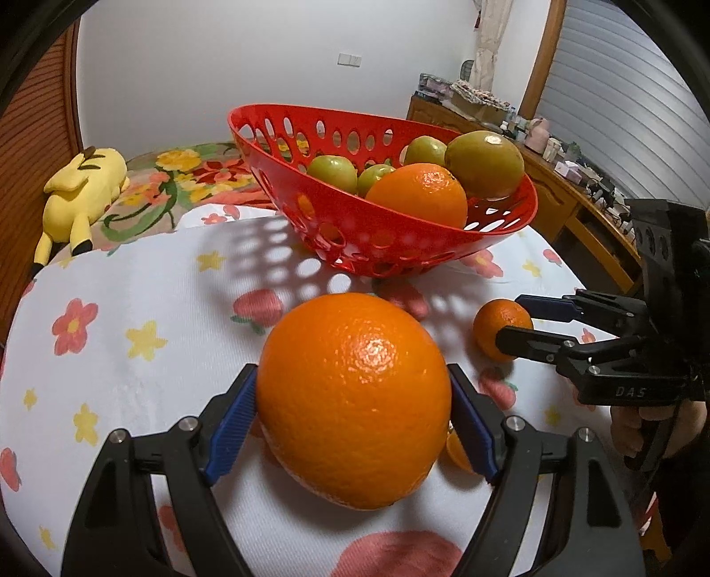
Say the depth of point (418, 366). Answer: about 8.5 cm
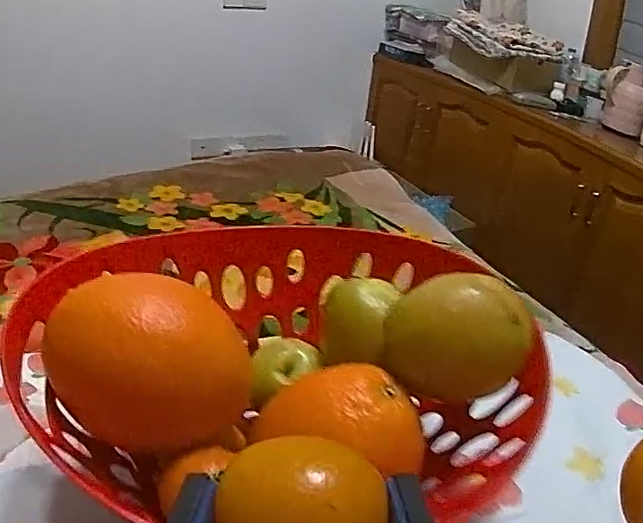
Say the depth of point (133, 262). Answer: about 29.9 cm
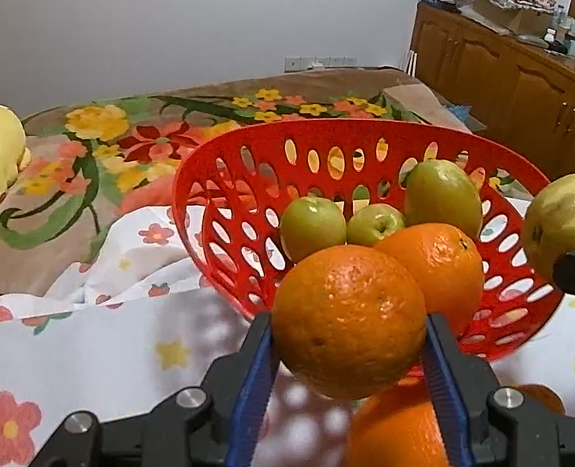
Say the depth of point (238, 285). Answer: about 22.8 cm
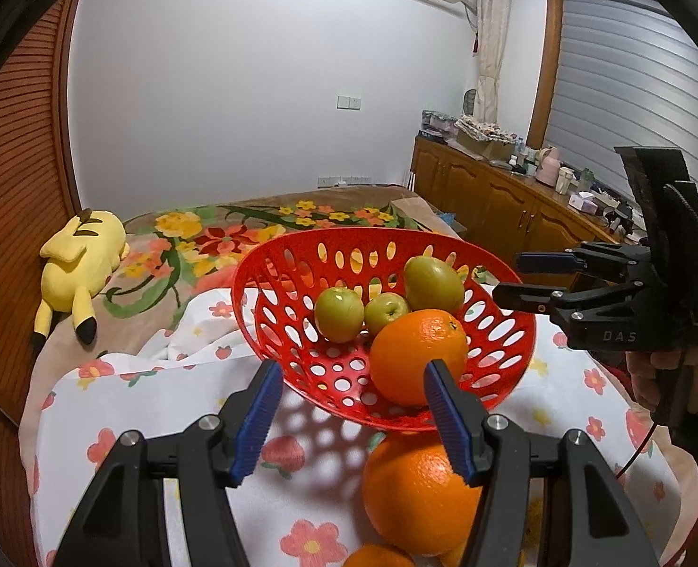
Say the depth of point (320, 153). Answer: about 188.9 cm
